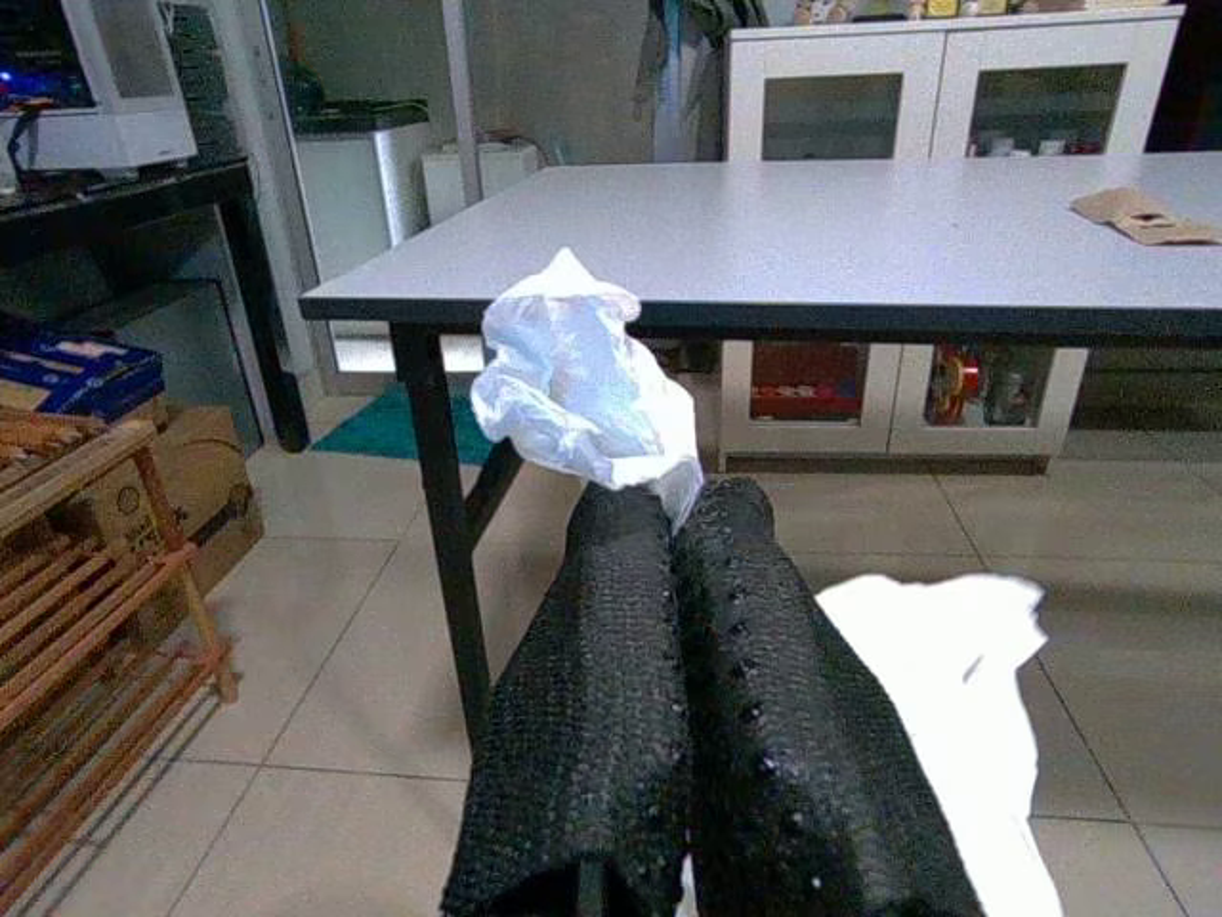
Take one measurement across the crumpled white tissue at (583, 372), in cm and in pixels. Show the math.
True size ≈ 3.1 cm
Endpoints: (484, 323), (694, 428)
Apparent size = sqrt((694 - 484)^2 + (428 - 323)^2) = 235 px
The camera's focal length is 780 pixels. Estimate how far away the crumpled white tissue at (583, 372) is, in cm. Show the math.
Depth = focal length * true size / apparent size = 780 * 3.1 / 235 = 10.3 cm
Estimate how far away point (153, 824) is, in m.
0.960
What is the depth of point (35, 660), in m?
0.856
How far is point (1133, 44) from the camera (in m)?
1.255
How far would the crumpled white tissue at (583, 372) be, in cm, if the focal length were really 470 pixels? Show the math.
Depth = focal length * true size / apparent size = 470 * 3.1 / 235 = 6.2 cm
